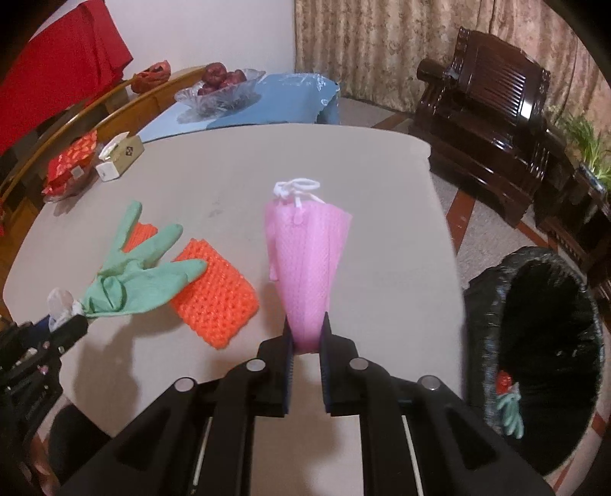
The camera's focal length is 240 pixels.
Guess how far the pink pouch is from the lens.
Maybe 11.0 centimetres.
For this image, determine the depth of the surface at (246, 337).
Estimated at 21.6 centimetres.
depth of the surface at (450, 297)
It's roughly 22.6 centimetres from the lens.
